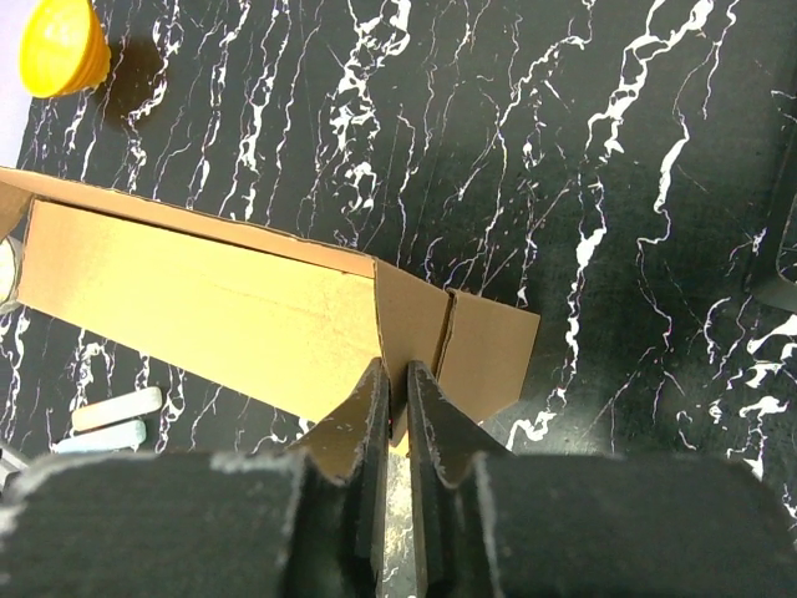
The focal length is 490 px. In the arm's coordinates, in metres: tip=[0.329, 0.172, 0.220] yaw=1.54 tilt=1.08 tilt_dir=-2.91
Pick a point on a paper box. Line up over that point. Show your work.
Paper box: pixel (278, 317)
Where the gripper would land: (397, 367)
Offset right in the image ~ -0.067 m
Offset up in the image ~ 0.023 m
Image right, in the arm's axes = (cos(yaw), sin(yaw)) = (cos(1.54), sin(1.54)) = (0.031, 1.000)
Image up, in the arm's axes = (-sin(yaw), cos(yaw)) = (-1.000, 0.031)
Move = offset right * image right + offset up * image up = -0.067 * (0.031, 1.000) + 0.023 * (-1.000, 0.031) = (-0.025, -0.066) m
Goal = tip + move = (0.329, 0.172) + (-0.025, -0.066) = (0.304, 0.106) m
Distance to move = sqrt((-0.025)**2 + (-0.066)**2) = 0.071 m
Lined up before moving (within 0.02 m)? 0.071 >= 0.02, so no
